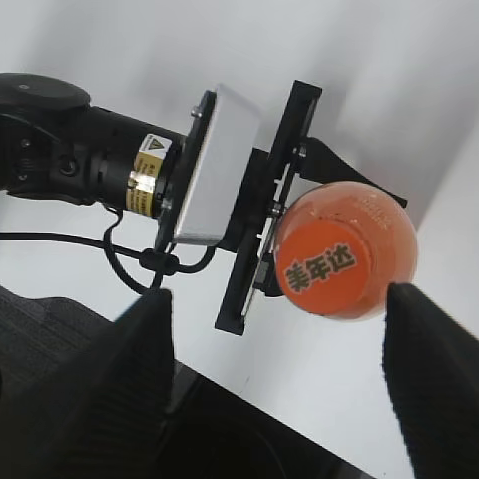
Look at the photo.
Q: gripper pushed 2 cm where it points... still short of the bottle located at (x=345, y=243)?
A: yep
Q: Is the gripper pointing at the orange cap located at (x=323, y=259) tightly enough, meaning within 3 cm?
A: yep
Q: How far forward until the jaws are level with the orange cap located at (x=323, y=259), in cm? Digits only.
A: 3.3
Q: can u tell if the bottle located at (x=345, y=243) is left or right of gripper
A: right
